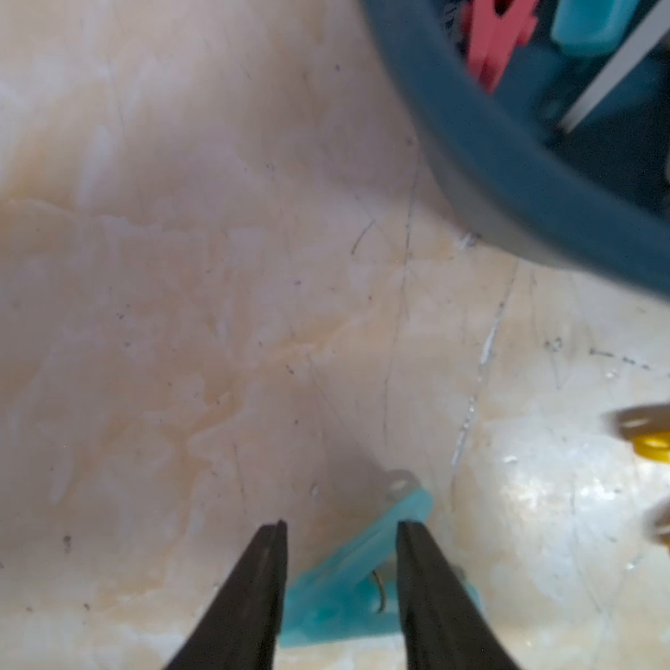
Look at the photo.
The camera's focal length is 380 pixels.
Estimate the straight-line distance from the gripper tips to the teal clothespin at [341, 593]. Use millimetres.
26 mm
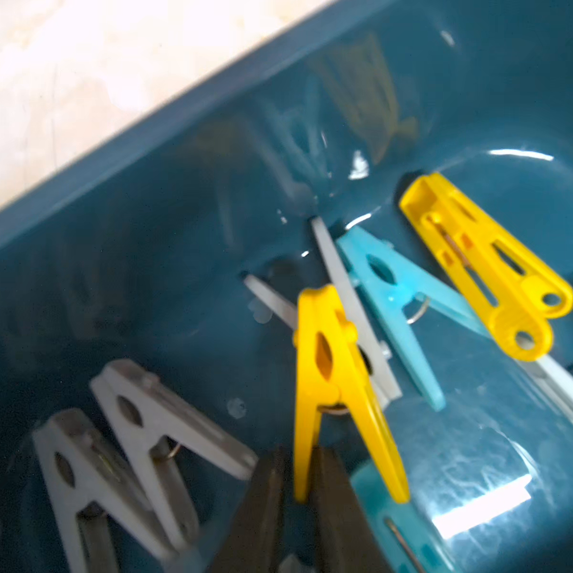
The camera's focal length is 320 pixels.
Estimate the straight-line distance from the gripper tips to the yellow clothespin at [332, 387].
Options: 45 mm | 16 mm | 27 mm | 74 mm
27 mm
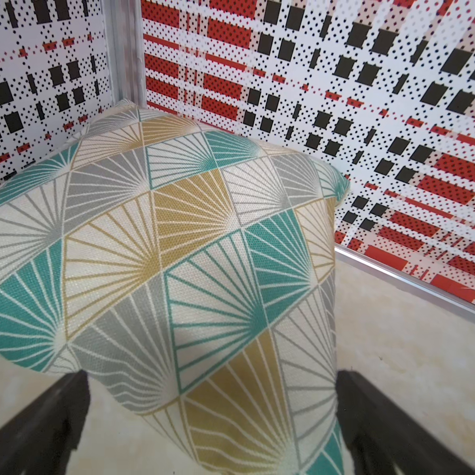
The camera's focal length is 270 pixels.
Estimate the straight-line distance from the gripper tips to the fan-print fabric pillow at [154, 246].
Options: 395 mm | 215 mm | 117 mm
117 mm
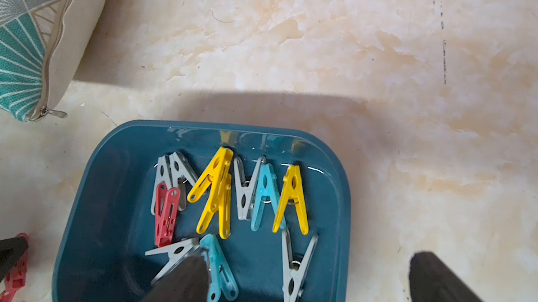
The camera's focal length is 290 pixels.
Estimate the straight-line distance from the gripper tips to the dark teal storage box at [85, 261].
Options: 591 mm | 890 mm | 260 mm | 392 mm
260 mm
